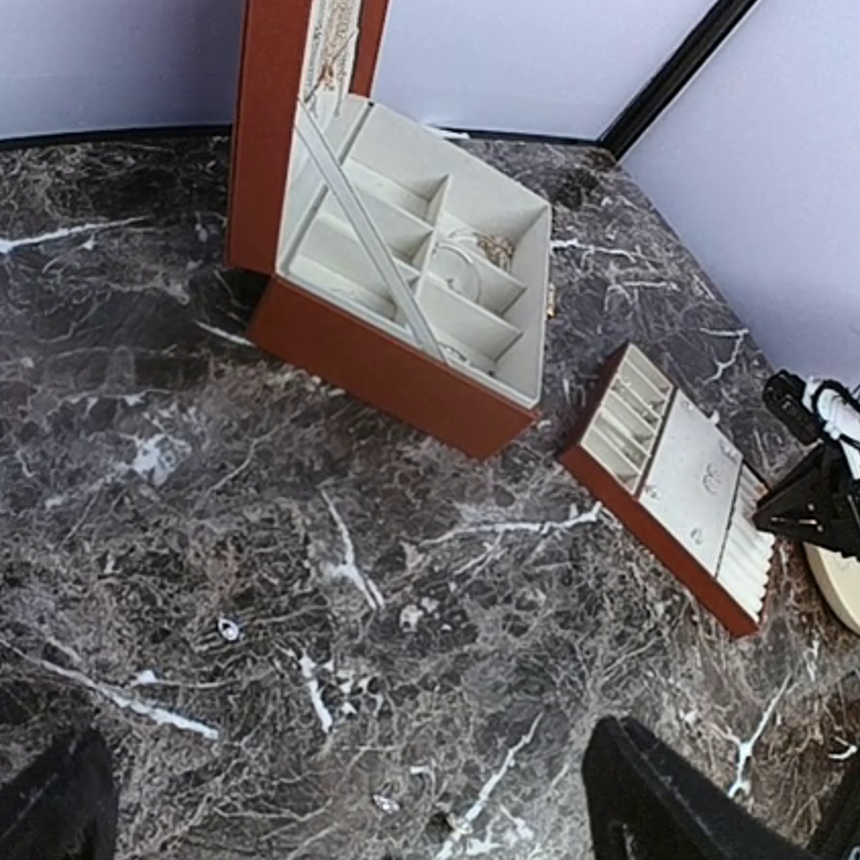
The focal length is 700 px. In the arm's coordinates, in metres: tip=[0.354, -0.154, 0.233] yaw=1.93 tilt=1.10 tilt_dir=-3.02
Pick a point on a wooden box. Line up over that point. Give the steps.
Wooden box: at (424, 347)
Spot straight below the gripper: (134, 804)
Offset right in the image ~ 0.119 m
Offset up in the image ~ 0.237 m
Image right, in the arm's axes = (cos(yaw), sin(yaw)) = (cos(1.93), sin(1.93)) = (-0.352, 0.936)
Image up, in the arm's axes = (-sin(yaw), cos(yaw)) = (-0.936, -0.352)
Move = offset right * image right + offset up * image up = 0.119 * (-0.352, 0.936) + 0.237 * (-0.936, -0.352) = (-0.264, 0.028) m
New position = tip + move = (0.354, -0.154) + (-0.264, 0.028) = (0.090, -0.126) m
Distance to move = sqrt((-0.264)**2 + 0.028**2) = 0.265 m
Lined up before the move (within 0.02 m)? 0.265 >= 0.02, so no
